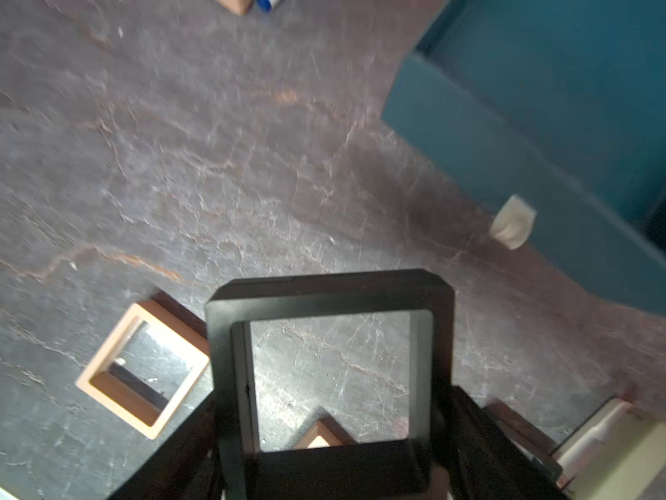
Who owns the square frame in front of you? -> I can't tell who owns it from a photo.
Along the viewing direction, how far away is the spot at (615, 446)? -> 22.6 centimetres or so.
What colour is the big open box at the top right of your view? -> Teal blue
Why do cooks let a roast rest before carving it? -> Resting helps the meat keep its juices when it is cut.
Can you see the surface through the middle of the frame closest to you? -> Yes, you can.
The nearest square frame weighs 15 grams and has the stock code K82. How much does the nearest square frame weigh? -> 15 grams
